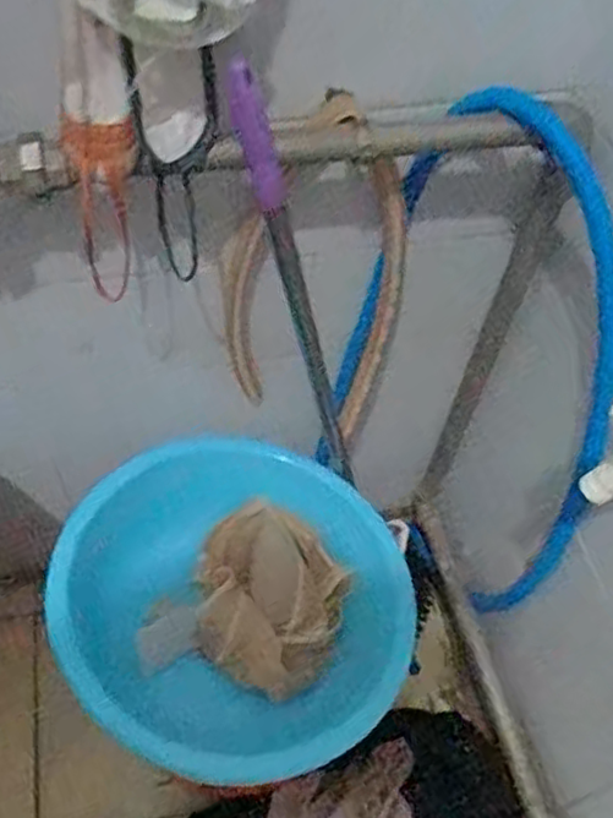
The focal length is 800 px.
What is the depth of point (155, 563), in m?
0.742
